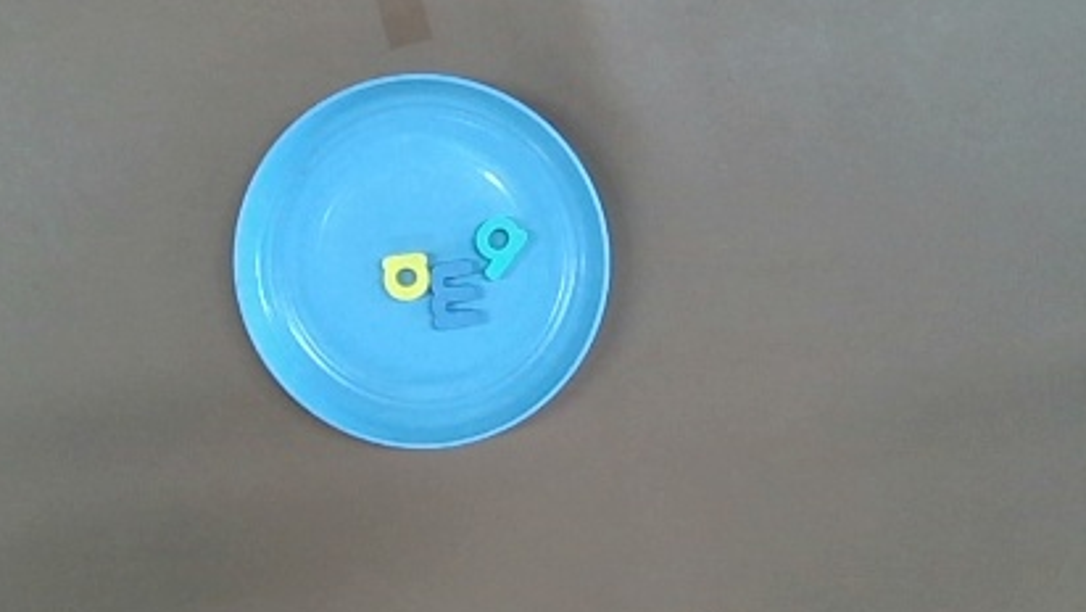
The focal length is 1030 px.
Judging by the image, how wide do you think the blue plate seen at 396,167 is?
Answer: 7.7 inches
